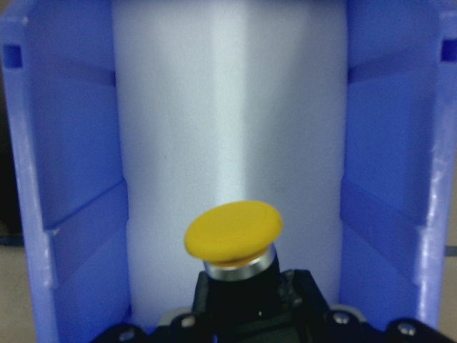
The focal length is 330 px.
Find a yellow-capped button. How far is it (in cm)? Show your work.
Location: (233, 229)
Endpoints: (186, 233), (280, 233)
Size in pixels = 280 - 186 = 94 px
Real size ≈ 3.9 cm
Depth = focal length × real size / size in pixels = 330 × 3.9 / 94 = 13.7 cm
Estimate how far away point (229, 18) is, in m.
0.242
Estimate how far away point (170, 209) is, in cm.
26.4
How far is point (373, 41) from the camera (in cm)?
20.6
